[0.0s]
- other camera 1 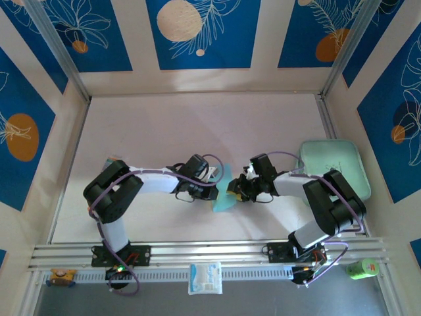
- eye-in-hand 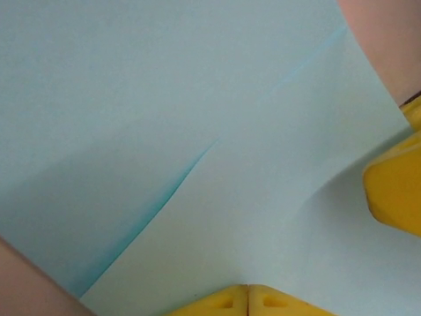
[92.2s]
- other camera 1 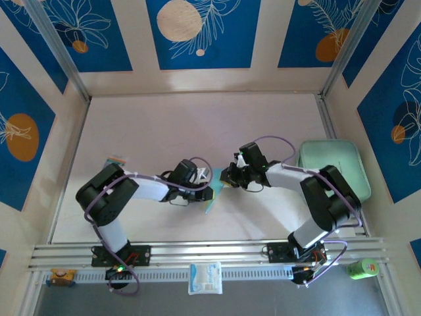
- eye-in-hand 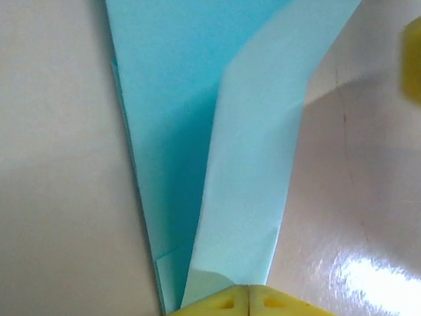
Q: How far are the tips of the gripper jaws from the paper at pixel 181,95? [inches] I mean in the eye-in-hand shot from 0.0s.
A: 2.2
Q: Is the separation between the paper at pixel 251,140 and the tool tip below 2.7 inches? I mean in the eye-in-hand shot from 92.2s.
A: Yes.
